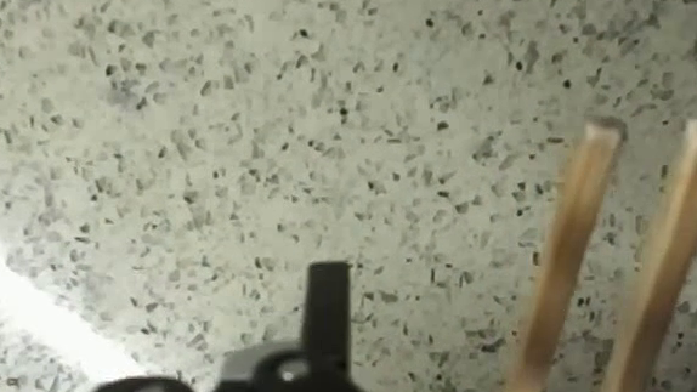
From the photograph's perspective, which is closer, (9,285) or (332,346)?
(332,346)

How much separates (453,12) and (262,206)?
74 millimetres

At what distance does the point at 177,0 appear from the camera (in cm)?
24.0

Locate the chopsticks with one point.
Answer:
(663,273)

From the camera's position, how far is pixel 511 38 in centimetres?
23.9

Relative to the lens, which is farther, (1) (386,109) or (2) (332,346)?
(1) (386,109)

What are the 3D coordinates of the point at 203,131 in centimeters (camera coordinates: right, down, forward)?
(-3.9, -1.7, 24.5)

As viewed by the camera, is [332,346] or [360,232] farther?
[360,232]

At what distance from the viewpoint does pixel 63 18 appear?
0.242m

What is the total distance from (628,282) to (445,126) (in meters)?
0.068

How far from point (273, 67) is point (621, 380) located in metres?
0.135

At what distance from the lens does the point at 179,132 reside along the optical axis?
245 millimetres

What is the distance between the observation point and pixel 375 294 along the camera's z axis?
24.9 centimetres

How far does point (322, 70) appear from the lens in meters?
0.242

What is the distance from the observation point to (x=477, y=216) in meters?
0.246

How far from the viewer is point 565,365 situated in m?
0.250

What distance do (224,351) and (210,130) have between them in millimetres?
63

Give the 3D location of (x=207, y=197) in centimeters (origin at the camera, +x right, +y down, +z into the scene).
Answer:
(-3.9, 0.0, 24.7)
